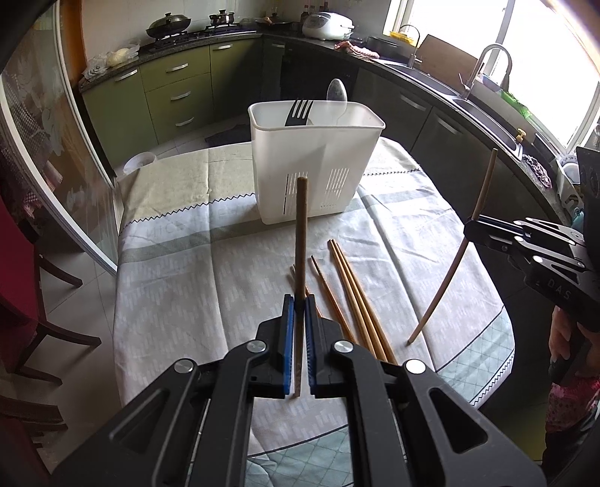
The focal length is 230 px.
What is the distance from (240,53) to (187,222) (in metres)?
1.553

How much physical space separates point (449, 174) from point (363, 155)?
773 millimetres

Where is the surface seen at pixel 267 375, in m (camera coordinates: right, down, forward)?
(-0.010, 0.044, 0.070)

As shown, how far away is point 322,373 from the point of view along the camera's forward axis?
0.229 feet

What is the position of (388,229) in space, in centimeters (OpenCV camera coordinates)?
(14.3, -2.6, 34.4)

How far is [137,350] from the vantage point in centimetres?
21.0

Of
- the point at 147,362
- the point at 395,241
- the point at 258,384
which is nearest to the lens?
the point at 258,384

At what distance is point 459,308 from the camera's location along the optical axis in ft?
0.938

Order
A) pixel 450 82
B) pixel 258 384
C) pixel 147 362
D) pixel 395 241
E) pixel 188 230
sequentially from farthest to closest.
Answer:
pixel 450 82 > pixel 395 241 > pixel 188 230 > pixel 147 362 > pixel 258 384

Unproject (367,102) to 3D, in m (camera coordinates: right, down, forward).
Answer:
(0.328, -0.677, 0.901)

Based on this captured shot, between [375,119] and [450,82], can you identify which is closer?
[375,119]

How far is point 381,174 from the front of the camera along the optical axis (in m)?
0.416

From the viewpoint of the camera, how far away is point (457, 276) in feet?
1.036

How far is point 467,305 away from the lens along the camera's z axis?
0.950ft

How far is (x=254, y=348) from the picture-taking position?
0.078 meters

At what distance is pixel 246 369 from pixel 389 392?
51 mm

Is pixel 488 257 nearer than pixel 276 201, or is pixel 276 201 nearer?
pixel 276 201

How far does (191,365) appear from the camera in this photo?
65 mm

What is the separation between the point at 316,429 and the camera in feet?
0.636

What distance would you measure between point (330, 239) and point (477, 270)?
11.25 inches

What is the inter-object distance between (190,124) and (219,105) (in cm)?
26.2

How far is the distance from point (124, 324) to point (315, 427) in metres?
0.263

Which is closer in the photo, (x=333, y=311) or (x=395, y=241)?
(x=333, y=311)

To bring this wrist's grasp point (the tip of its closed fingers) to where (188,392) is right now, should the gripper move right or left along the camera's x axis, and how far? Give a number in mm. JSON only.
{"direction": "left", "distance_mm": 34}

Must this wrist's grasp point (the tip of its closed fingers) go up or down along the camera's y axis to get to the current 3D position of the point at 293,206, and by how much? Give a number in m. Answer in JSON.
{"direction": "up", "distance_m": 0.087}

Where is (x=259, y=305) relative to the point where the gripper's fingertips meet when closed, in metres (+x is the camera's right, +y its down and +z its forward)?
(-0.046, 0.036, 0.134)

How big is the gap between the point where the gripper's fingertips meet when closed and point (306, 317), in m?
0.027
